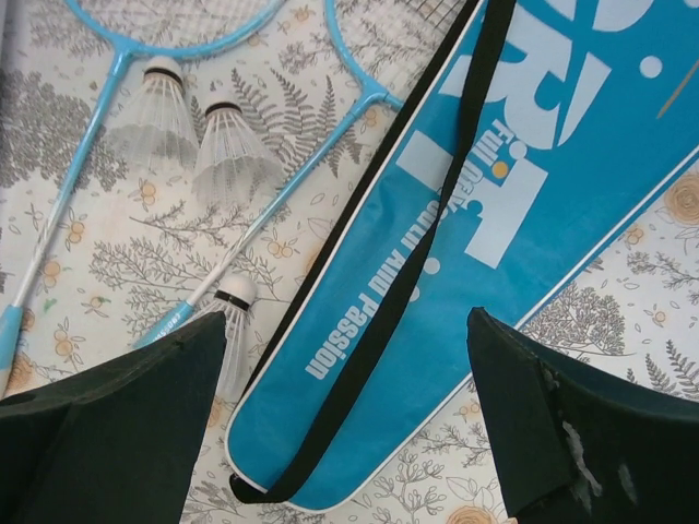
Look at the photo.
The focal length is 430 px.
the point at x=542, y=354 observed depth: 0.10 m.
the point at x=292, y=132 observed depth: 0.32 m.
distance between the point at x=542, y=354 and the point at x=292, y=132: 0.27 m.
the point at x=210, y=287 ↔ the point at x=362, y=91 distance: 0.19 m.
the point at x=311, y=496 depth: 0.30 m.
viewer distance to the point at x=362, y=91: 0.32 m.
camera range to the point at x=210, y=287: 0.32 m.
